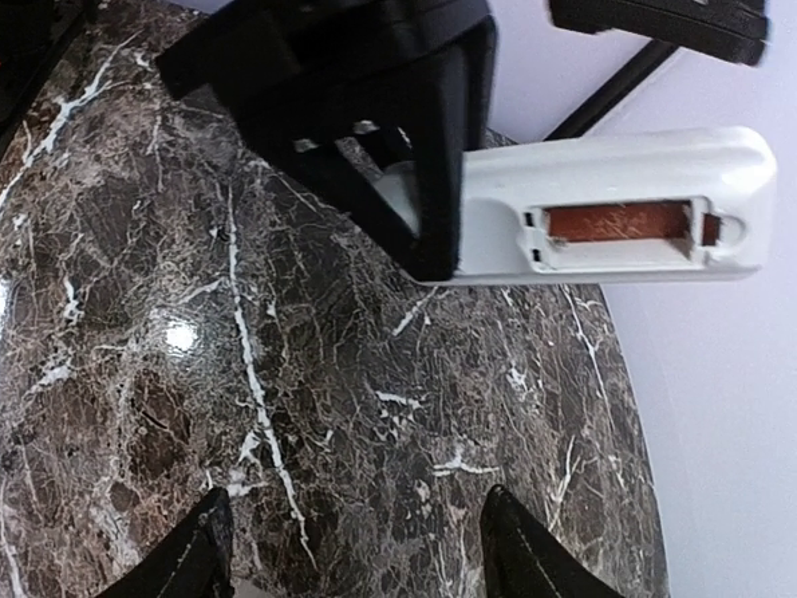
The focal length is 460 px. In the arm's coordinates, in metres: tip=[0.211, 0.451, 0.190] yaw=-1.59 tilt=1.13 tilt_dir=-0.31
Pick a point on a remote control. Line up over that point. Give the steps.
Remote control: at (610, 207)
Spot straight below the gripper: (195, 525)
Offset right in the image ≈ 0.056 m
Offset up in the image ≈ 0.075 m
Image right, in the arm's axes = (cos(yaw), sin(yaw)) = (cos(-1.59), sin(-1.59)) = (-0.019, -1.000)
Image up, in the arm's axes = (-sin(yaw), cos(yaw)) = (1.000, -0.019)
Move = offset right * image right + offset up * image up = 0.056 * (-0.019, -1.000) + 0.075 * (1.000, -0.019) = (0.074, -0.057) m
New position = tip + move = (0.211, 0.451) + (0.074, -0.057) = (0.285, 0.394) m
Distance to move = sqrt(0.074^2 + (-0.057)^2) = 0.093 m
Lined up before moving (within 0.02 m)? 0.093 >= 0.02, so no
